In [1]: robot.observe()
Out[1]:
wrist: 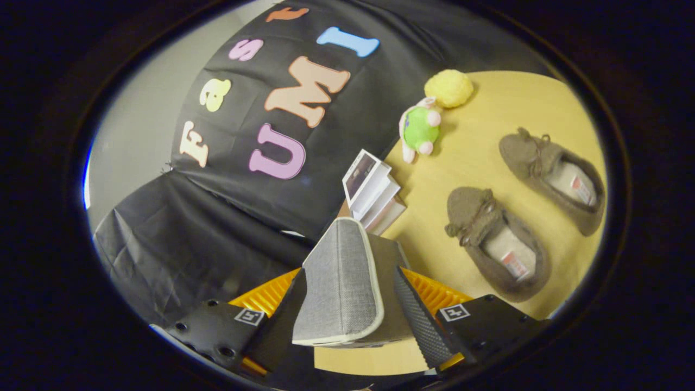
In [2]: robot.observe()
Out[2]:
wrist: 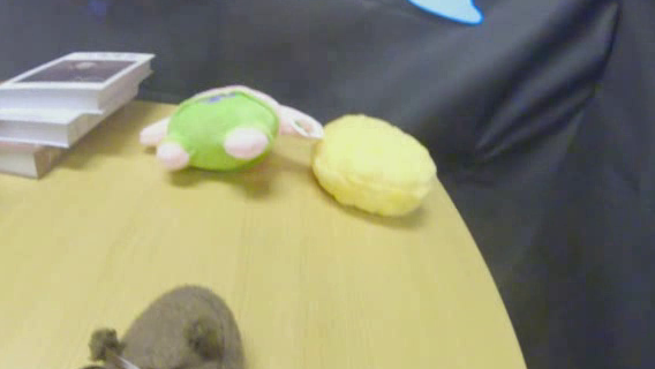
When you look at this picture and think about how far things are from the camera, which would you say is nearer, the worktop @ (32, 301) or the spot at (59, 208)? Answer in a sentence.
Comparing how far the worktop @ (32, 301) and the spot at (59, 208) are from the camera, the nearer is the worktop @ (32, 301).
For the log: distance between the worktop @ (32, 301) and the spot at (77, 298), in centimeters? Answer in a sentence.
Measured in 3D, the distance from the worktop @ (32, 301) to the spot at (77, 298) is 4.2cm.
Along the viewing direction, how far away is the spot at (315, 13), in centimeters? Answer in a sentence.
The spot at (315, 13) appears at a camera distance of 72.0cm.
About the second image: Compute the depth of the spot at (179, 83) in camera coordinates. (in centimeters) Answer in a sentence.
The camera sees the spot at (179, 83) at a depth of 79.2cm.
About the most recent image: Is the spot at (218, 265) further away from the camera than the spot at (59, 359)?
yes
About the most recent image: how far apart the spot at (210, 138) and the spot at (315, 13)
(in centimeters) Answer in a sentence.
The Euclidean distance from the spot at (210, 138) to the spot at (315, 13) measures 48.2cm.
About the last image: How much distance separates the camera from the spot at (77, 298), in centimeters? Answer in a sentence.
The spot at (77, 298) sits 24.5cm from the camera.
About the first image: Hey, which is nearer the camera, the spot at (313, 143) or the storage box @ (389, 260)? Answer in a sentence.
Of the spot at (313, 143) and the storage box @ (389, 260), the shallower in depth is the storage box @ (389, 260).
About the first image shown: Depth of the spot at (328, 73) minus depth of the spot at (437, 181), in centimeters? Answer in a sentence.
Measured from the camera, the spot at (328, 73) sits behind the spot at (437, 181) by 20.2cm.
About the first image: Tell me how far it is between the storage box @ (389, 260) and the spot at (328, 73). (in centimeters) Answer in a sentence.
The actual distance between the storage box @ (389, 260) and the spot at (328, 73) is close to 87.4cm.
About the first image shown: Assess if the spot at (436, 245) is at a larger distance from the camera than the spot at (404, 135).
no
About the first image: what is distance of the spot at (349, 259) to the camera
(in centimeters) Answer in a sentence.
The spot at (349, 259) is at a depth of 24.5cm.
